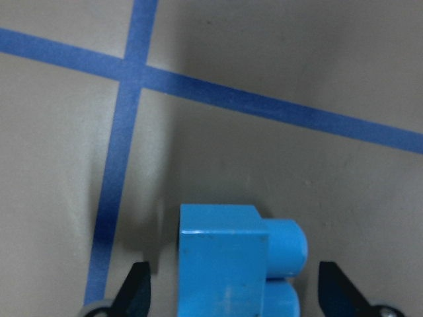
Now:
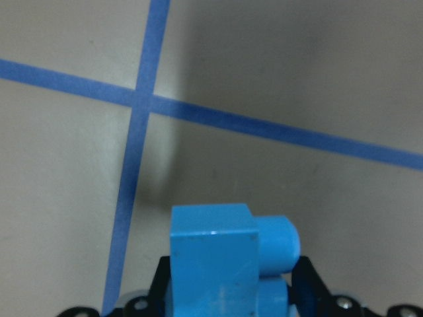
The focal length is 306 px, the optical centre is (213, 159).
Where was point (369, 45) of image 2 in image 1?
[414, 9]
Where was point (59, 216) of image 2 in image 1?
[28, 216]
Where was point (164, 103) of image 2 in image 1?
[160, 76]
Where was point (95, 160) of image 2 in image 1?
[73, 147]
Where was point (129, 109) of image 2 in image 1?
[117, 83]
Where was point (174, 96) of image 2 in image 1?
[173, 68]
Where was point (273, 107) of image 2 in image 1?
[296, 85]
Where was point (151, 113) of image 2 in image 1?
[143, 89]
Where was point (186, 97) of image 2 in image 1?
[187, 70]
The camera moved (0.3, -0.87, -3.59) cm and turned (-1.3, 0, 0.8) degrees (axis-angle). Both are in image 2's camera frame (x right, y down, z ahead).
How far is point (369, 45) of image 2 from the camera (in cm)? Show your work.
Same point in image 1: (414, 9)
Lens distortion: small
With the camera's turn undone = (414, 9) rotated by (1.3, 0, -0.8) degrees = (414, -3)
Shift in y = -3 − 45 = -48 px
Pixels from centre = -3 − 159 = -162 px
Depth = (focal length × move down − pixels from centre × move ahead) / shift = (306 × (-0.87) − (-162) × (-3.59)) / (-48) = (-266.22 − 581.58) / (-48) = -847.8 / (-48) = 17.7 cm
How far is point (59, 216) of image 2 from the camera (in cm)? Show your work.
Same point in image 1: (28, 216)
Lens distortion: small
With the camera's turn undone = (28, 216) rotated by (1.3, 0, -0.8) degrees = (30, 211)
Shift in x = 30 − 59 = -29 px
Pixels from centre = 30 − 213 = -183 px
Depth = (focal length × move right − pixels from centre × move ahead) / shift = (306 × 0.3 − (-183) × (-3.59)) / (-29) = (91.8 − 656.97) / (-29) = -565.17 / (-29) = 19.5 cm
